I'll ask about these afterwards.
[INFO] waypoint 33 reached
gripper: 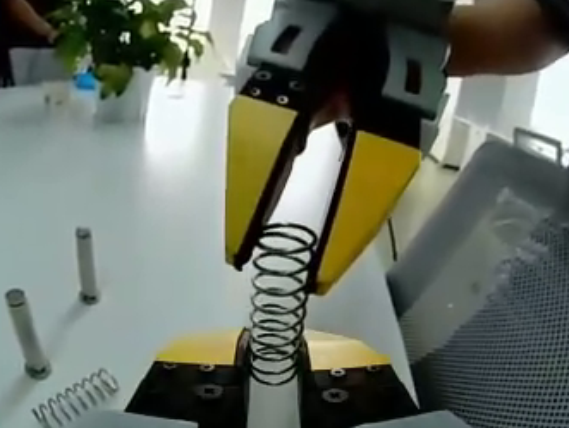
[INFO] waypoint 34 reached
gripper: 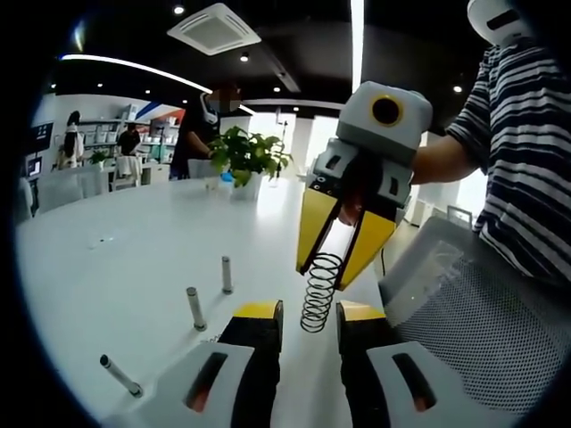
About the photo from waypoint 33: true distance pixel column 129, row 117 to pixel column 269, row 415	0.717 metres.
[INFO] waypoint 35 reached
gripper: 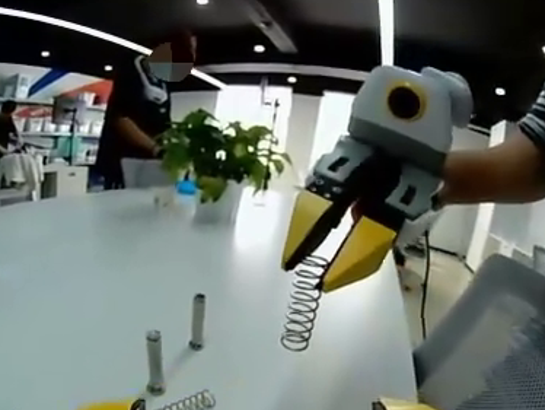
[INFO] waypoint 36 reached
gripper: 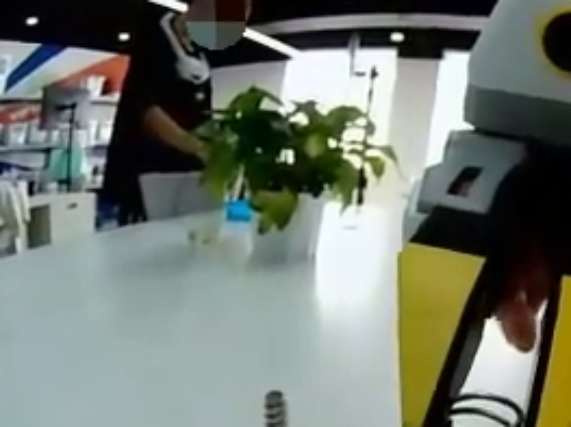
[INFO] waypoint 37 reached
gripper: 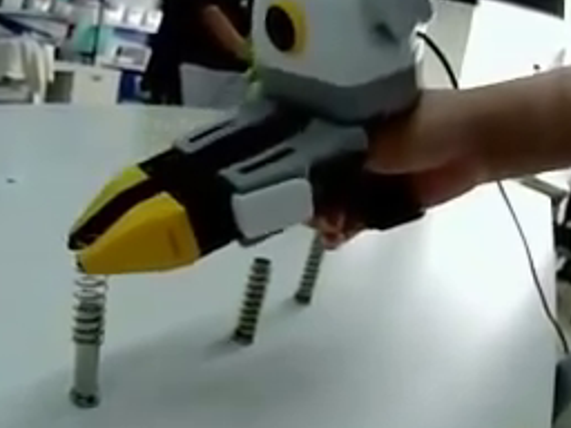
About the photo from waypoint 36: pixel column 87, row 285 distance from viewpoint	0.713 metres.
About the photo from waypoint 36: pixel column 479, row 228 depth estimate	0.113 metres.
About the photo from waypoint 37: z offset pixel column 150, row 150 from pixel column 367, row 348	0.459 metres.
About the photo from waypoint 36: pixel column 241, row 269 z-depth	0.793 metres.
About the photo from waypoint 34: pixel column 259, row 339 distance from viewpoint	0.069 metres.
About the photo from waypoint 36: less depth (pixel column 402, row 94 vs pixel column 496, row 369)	Pixel column 496, row 369.
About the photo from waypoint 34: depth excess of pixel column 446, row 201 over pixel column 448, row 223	2.622 metres.
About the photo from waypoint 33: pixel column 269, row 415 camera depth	0.184 metres.
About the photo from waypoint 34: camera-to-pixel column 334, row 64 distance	2.269 metres.
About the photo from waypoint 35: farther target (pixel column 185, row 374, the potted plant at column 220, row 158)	The potted plant at column 220, row 158.
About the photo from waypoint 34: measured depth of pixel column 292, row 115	3.902 metres.
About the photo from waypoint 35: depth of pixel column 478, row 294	0.293 metres.
